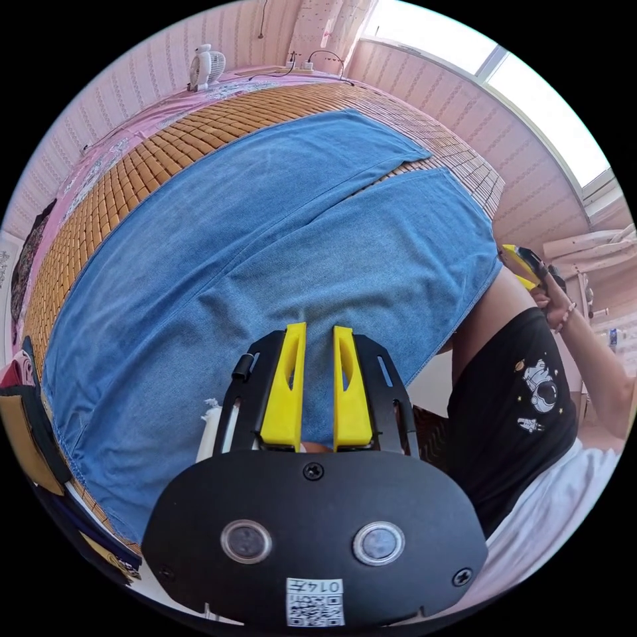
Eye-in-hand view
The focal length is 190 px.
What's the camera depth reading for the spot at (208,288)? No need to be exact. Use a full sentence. Along the camera's viewing axis, the spot at (208,288) is 19 centimetres out.
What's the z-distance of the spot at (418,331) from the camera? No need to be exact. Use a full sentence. The camera is separated from the spot at (418,331) by 21 centimetres.
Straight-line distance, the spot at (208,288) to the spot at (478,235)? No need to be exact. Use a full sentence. A straight line from the spot at (208,288) to the spot at (478,235) would be 46 centimetres long.
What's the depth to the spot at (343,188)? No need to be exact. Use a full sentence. In camera coordinates, the spot at (343,188) has a depth of 24 centimetres.
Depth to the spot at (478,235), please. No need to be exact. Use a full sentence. From where the picture was taken, the spot at (478,235) is about 26 centimetres away.
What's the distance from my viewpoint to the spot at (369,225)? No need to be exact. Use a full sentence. The depth of the spot at (369,225) is 23 centimetres.
